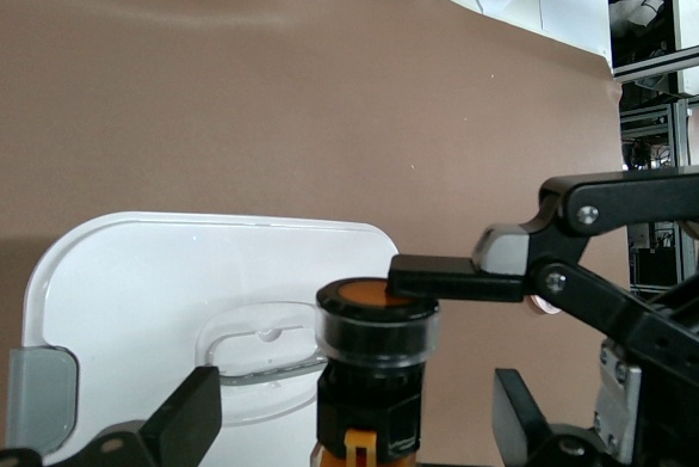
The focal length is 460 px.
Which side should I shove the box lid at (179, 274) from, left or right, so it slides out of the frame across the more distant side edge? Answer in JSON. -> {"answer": "left"}
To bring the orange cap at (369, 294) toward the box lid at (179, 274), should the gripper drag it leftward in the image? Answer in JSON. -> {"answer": "yes"}
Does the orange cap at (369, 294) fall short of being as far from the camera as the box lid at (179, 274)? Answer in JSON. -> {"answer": "yes"}
